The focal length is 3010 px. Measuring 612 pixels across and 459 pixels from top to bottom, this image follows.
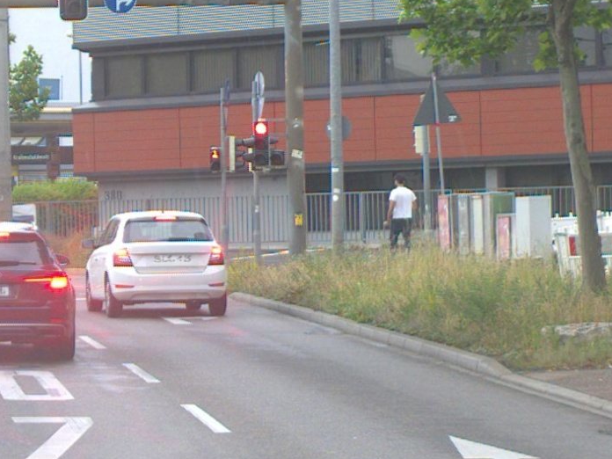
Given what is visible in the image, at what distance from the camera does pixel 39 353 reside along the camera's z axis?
29.8 meters

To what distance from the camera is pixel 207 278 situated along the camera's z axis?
41161 mm

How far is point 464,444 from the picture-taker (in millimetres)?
20069

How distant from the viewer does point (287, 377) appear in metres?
27.8

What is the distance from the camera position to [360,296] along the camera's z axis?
132ft

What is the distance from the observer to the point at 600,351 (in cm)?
2870

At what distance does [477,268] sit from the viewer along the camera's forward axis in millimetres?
39180

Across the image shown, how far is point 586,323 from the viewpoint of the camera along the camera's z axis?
2964 cm
